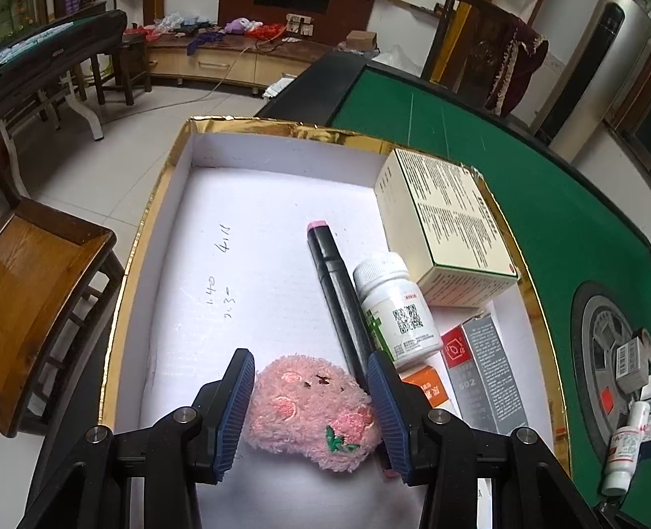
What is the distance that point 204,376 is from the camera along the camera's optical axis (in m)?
0.129

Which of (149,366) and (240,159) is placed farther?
(240,159)

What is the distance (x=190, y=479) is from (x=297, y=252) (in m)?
0.142

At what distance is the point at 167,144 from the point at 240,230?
4.909 ft

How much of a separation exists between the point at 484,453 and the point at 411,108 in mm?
410

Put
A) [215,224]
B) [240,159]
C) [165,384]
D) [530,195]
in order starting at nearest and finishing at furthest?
[165,384], [215,224], [240,159], [530,195]

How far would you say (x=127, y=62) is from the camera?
133.7 cm

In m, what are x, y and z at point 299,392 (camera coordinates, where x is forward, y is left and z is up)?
(0.104, 0.009, -0.046)

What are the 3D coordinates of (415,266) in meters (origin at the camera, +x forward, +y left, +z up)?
(0.165, -0.050, -0.001)

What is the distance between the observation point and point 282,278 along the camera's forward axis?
168mm

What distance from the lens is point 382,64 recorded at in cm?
44.9

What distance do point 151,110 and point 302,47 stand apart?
1.004 metres

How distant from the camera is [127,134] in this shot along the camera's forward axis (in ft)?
4.375

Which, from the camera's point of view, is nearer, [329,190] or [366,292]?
[366,292]

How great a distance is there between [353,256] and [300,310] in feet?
0.168

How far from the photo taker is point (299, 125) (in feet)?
0.630

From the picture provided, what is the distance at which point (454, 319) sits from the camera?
186 mm

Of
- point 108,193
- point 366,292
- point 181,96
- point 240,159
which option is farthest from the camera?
point 181,96

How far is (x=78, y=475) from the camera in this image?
4.0 cm

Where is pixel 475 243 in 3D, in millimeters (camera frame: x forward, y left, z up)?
(168, -89, 13)

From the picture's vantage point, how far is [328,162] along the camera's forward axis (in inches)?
8.39

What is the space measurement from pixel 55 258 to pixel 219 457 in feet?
1.937

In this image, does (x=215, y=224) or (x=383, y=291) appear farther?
(x=215, y=224)
